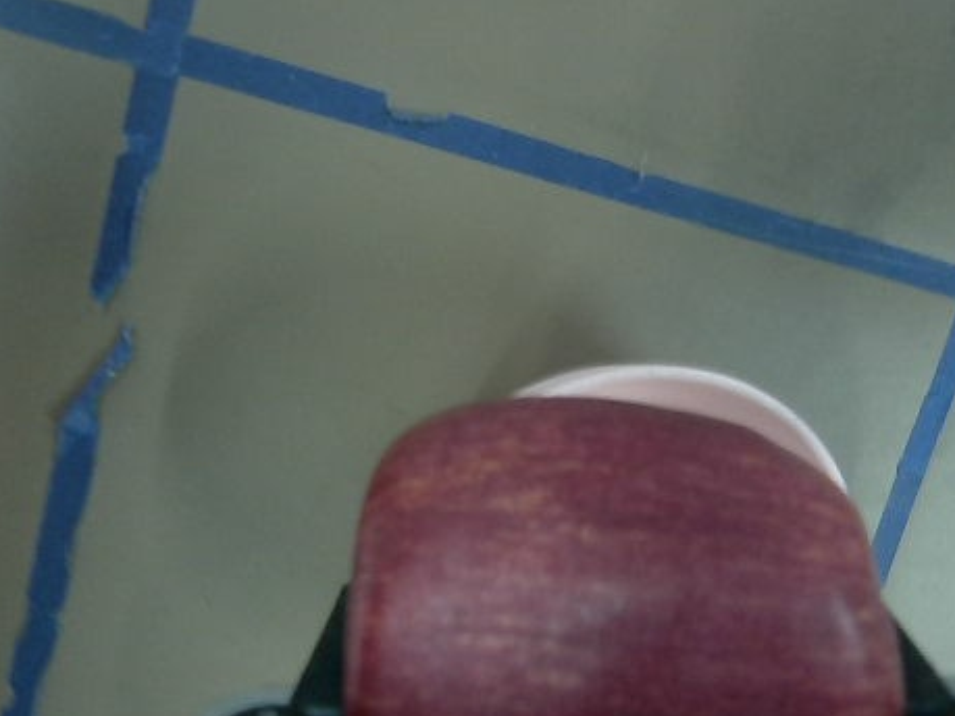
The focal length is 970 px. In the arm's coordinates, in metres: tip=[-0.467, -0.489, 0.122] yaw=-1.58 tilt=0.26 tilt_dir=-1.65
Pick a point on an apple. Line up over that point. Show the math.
Apple: at (623, 685)
Spot straight below the gripper: (600, 628)
Offset right in the picture ≈ -0.013 m (measured in the arm's xy plane; from this camera angle, the point appears right of the landing spot)
Offset up in the picture ≈ 0.019 m (measured in the arm's xy plane; from this camera angle, the point appears below the landing spot)
Picture right, in the arm's axes = (cos(yaw), sin(yaw)) = (cos(-1.58), sin(-1.58)) = (-0.009, -1.000)
Picture up, in the arm's axes = (-sin(yaw), cos(yaw)) = (1.000, -0.009)
Move = offset right × picture right + offset up × picture up = -0.013 × (-0.009, -1.000) + 0.019 × (1.000, -0.009) = (0.019, 0.013) m
New position = tip + move = (-0.467, -0.489) + (0.019, 0.013) = (-0.448, -0.476) m
Distance to move = √(0.019² + 0.013²) = 0.023 m
Already lined up (within 0.02 m)? 0.023 ≥ 0.02, so no
